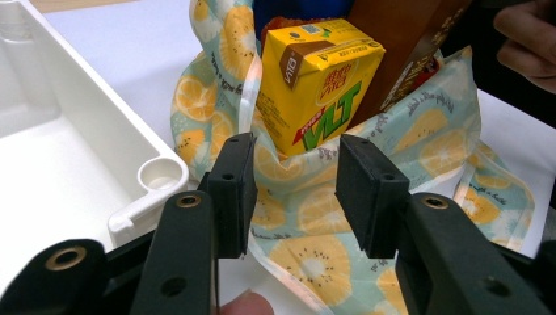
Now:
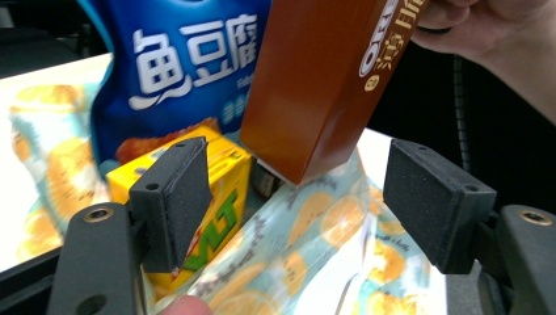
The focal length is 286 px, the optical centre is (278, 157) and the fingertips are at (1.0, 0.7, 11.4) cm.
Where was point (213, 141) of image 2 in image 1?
[352, 30]
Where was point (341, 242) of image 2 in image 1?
[438, 172]
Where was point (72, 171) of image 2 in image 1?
[242, 31]
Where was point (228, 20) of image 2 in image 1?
out of view
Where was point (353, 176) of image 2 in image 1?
[470, 107]
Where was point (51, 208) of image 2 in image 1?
[220, 61]
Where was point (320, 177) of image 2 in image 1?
[440, 93]
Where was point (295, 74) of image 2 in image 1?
out of view
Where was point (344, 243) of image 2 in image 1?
[440, 174]
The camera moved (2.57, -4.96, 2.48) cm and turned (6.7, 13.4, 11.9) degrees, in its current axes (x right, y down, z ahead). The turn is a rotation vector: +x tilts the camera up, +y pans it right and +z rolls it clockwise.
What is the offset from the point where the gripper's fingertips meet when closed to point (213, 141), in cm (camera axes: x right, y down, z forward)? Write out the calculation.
In image 1: (352, 30)
Lens distortion: small
With the camera's turn undone = (352, 30) rotated by (-6.7, -13.4, -11.9) degrees = (260, 66)
Parallax in y = 66 - 141 = -75 px
Pixels from centre = 66 - 157 = -91 px
Depth = (focal length × move down - pixels from centre × move ahead) / parallax = (286 × (-4.96) - (-91) × 2.48) / (-75) = (-1418.56 - (-225.68)) / (-75) = -1192.88 / (-75) = 15.9 cm
Right of the camera = (x - centre x) × depth / focal length = (213 - 278) × 15.9 / 286 = -3.6 cm
Down from the camera = (y - centre y) × depth / focal length = (141 - 157) × 15.9 / 286 = -0.9 cm
From the fingertips = (right, down, depth) - fingertips = (-3.6, -0.9, 15.9) - (1.0, 0.7, 11.4) = (-4.6, -1.6, 4.5) cm
Between the fingers? no
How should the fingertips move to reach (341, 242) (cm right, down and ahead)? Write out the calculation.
In image 1: (438, 172)
Lens distortion: small
With the camera's turn undone = (438, 172) rotated by (-6.7, -13.4, -11.9) degrees = (363, 179)
Parallax in y = 179 - 242 = -63 px
Pixels from centre = 179 - 157 = 22 px
Depth = (focal length × move down - pixels from centre × move ahead) / parallax = (286 × (-4.96) - 22 × 2.48) / (-63) = (-1418.56 - 54.56) / (-63) = -1473.12 / (-63) = 23.4 cm
Right of the camera = (x - centre x) × depth / focal length = (341 - 278) × 23.4 / 286 = 5.2 cm
Down from the camera = (y - centre y) × depth / focal length = (242 - 157) × 23.4 / 286 = 7.0 cm
From the fingertips = (right, down, depth) - fingertips = (5.2, 7.0, 23.4) - (1.0, 0.7, 11.4) = (4.2, 6.3, 12.0) cm
Between the fingers? no
